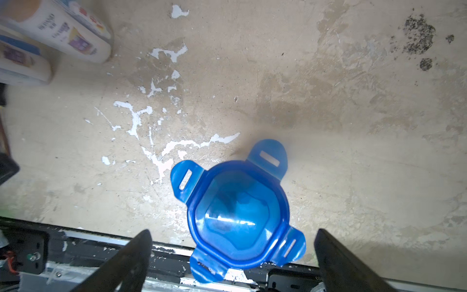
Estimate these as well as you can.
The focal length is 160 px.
How far is the blue clip lid from where the fingertips are?
a) 39 mm
b) 79 mm
a) 39 mm
